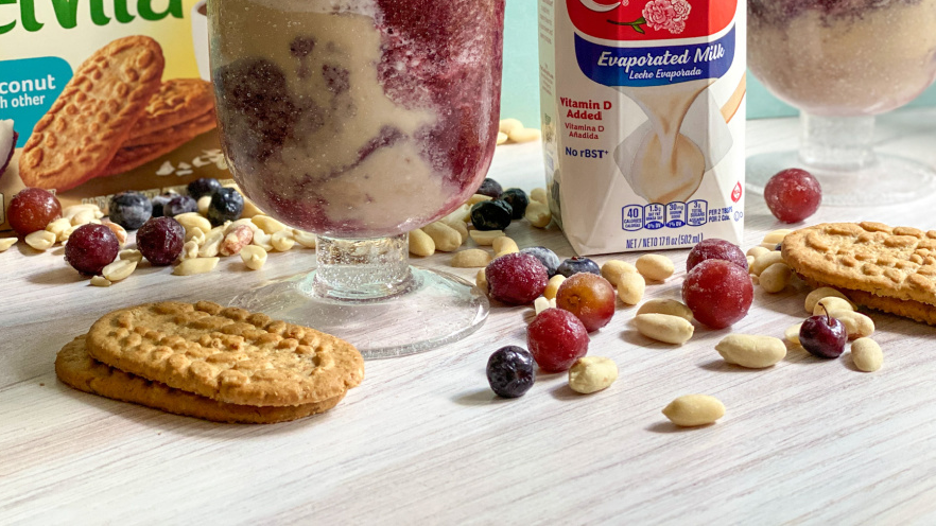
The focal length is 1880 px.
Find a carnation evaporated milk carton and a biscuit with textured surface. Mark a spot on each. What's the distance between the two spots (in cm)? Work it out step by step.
Carnation evaporated milk carton: pixel (643, 19), depth ≈ 65.2 cm
Biscuit with textured surface: pixel (166, 396), depth ≈ 55.8 cm
Gap in the image plane ≈ 19.3 cm
Depth gap = 65.2 - 55.8 = 9.4 cm
Total distance = √(gap in the image plane² + depth gap²) = √(19.3² + 9.4²) = 21.5 cm
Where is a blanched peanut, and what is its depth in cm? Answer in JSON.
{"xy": [751, 350], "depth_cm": 58.1}
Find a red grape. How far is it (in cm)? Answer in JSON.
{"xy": [717, 293], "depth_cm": 60.6}
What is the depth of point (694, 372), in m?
0.583
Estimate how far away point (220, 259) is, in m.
0.688
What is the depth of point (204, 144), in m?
0.749
